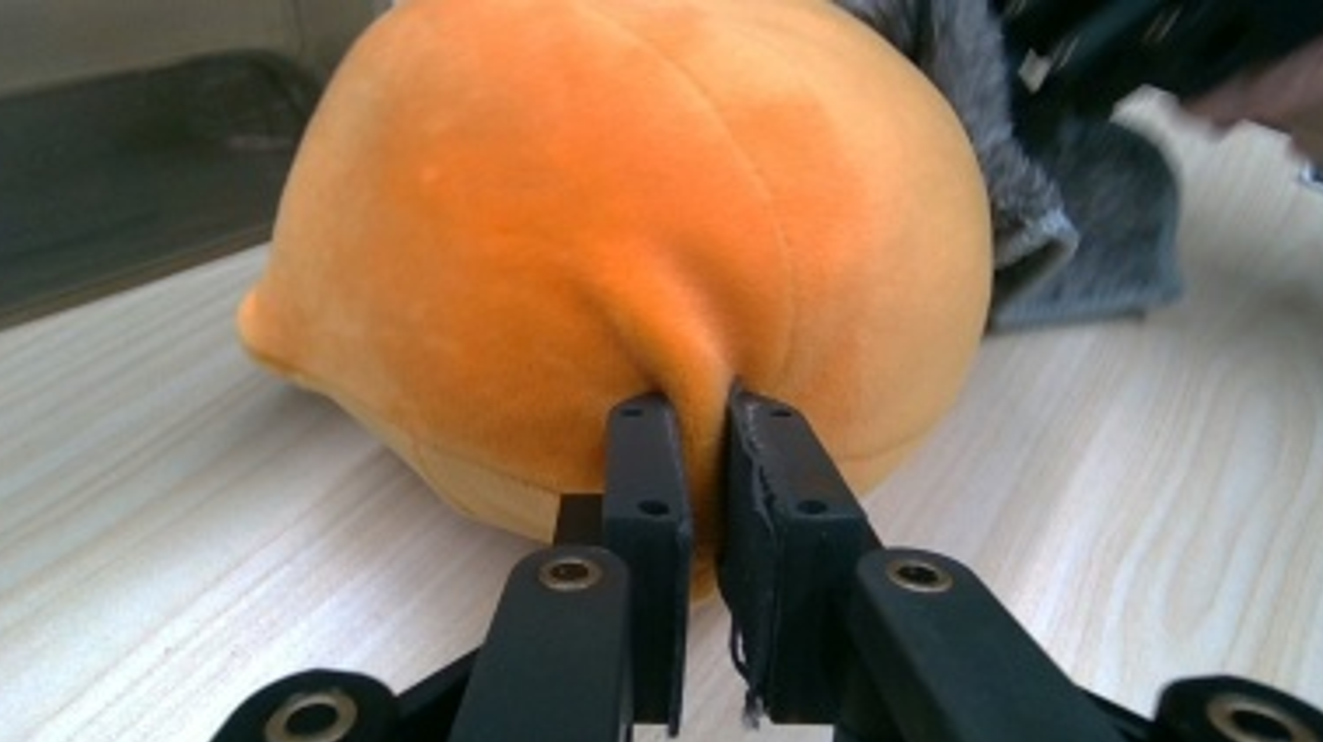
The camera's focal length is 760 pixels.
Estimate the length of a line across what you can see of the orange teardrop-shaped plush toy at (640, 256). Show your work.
Real size ≈ 12.9 cm
Endpoints: (310, 133), (963, 376)
Size in the image = sqrt((963 - 310)^2 + (376 - 133)^2) = 697 px
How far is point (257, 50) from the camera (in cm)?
30.0
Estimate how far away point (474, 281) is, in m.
0.11
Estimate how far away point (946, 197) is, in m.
0.13
